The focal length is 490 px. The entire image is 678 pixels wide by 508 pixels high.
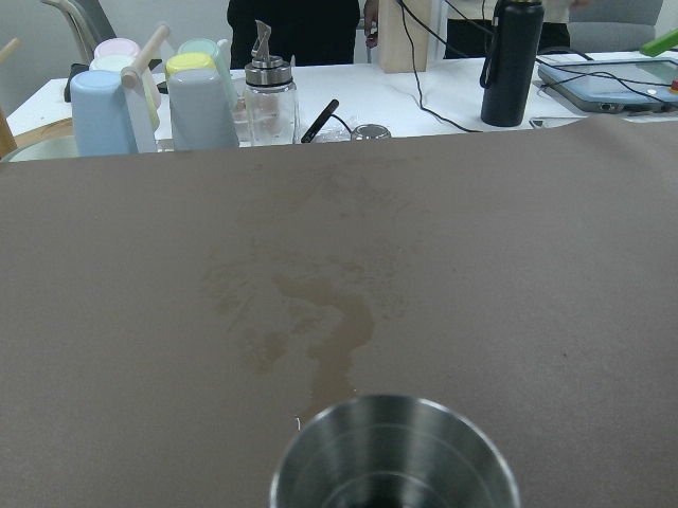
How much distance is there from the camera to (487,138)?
52.5 cm

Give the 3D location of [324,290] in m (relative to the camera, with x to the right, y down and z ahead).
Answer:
(-0.010, 0.022, 0.326)

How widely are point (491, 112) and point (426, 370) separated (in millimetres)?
671

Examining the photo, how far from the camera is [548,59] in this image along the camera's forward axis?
1150 mm

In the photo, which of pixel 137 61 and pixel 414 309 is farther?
pixel 137 61

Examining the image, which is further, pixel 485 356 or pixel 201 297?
pixel 201 297

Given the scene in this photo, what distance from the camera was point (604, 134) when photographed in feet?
1.706

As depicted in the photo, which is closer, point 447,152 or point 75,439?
point 75,439

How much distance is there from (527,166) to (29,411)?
436mm

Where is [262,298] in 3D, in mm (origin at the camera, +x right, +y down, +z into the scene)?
(-50, 27, 319)

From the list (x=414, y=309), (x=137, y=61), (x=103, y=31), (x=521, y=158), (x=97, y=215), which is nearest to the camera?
(x=414, y=309)

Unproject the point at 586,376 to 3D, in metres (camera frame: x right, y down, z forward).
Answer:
(0.134, 0.065, 0.266)

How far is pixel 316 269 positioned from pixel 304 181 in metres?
0.133

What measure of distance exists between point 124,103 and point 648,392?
0.519 metres

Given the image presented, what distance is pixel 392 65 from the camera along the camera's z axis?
1.082 meters

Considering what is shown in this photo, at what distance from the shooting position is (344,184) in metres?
0.445

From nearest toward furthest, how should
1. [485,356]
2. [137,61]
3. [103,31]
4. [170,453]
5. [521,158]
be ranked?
[170,453], [485,356], [521,158], [137,61], [103,31]

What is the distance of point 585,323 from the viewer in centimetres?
29.9

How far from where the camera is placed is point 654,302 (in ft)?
1.030

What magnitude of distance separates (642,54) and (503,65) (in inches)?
21.72

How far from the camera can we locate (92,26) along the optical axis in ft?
4.081

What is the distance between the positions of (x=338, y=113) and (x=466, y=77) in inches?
13.79

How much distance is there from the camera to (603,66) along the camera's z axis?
1018 millimetres
